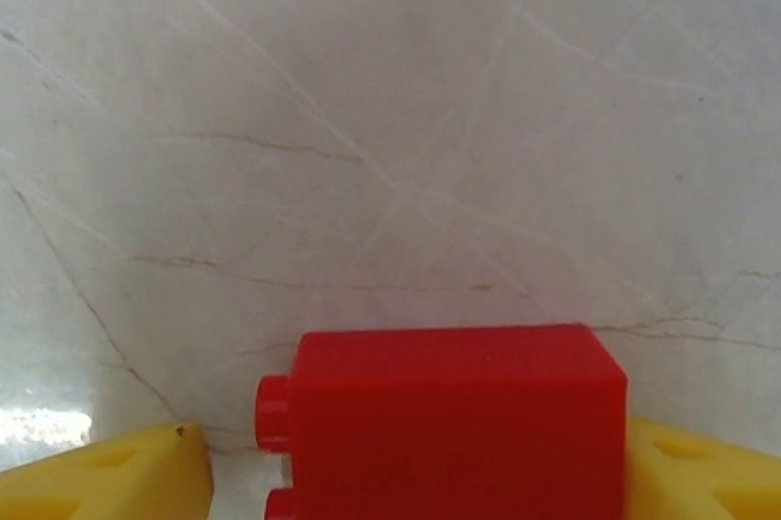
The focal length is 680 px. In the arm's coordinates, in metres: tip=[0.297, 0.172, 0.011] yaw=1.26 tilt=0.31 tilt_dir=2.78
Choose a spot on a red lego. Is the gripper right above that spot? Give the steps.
Red lego: pixel (441, 471)
Spot straight below the gripper: (392, 452)
Offset right in the image ≈ 0.006 m
Offset up in the image ≈ 0.008 m (measured in the arm's xy plane; from this camera angle, the point appears below the landing spot)
Image right, in the arm's axes = (cos(yaw), sin(yaw)) = (cos(1.26), sin(1.26)) = (0.306, 0.952)
Image up, in the arm's axes = (-sin(yaw), cos(yaw)) = (-0.952, 0.306)
Move = offset right × image right + offset up × image up = 0.006 × (0.306, 0.952) + 0.008 × (-0.952, 0.306) = (-0.006, 0.008) m
New position = tip + move = (0.297, 0.172) + (-0.006, 0.008) = (0.291, 0.180) m
Distance to move = √((-0.006)² + 0.008²) = 0.010 m
Lined up (within 0.02 m)? 0.010 < 0.02, so yes
